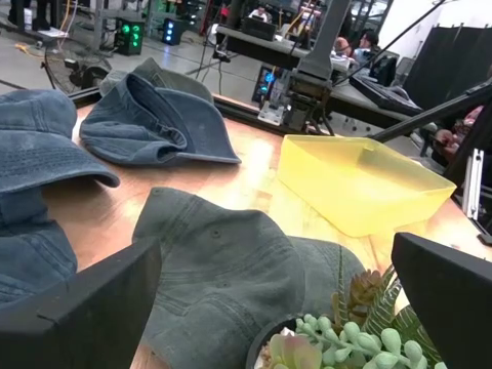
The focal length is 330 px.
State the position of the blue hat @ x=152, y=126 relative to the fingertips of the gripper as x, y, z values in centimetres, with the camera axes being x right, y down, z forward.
-14.4, -11.0, 38.2
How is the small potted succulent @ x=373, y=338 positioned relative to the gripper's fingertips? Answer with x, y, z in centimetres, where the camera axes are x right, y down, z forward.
4.8, 4.7, 3.6
